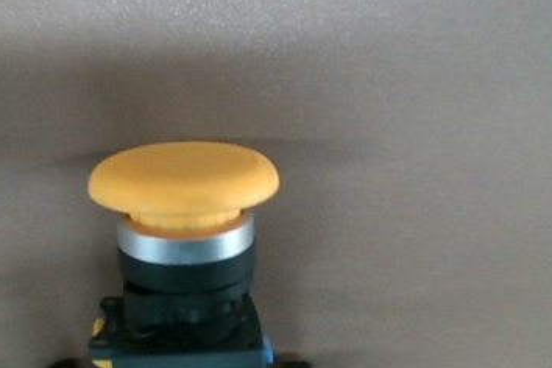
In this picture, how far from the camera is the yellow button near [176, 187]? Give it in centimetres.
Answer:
Close to 12.3 centimetres.
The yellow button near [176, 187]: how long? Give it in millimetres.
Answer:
40 millimetres or so.
